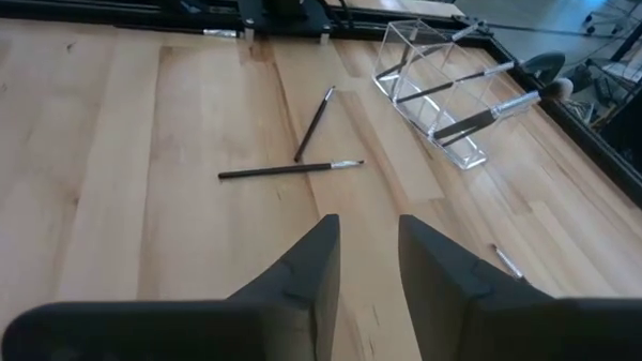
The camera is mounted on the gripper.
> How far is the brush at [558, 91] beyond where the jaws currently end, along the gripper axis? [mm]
In the gripper's forward direction, the gap from the tips to the brush at [558, 91] measures 227 millimetres.
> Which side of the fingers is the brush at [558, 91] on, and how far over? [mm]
With respect to the gripper tips, the lateral displacement of the brush at [558, 91] is 191 millimetres right.
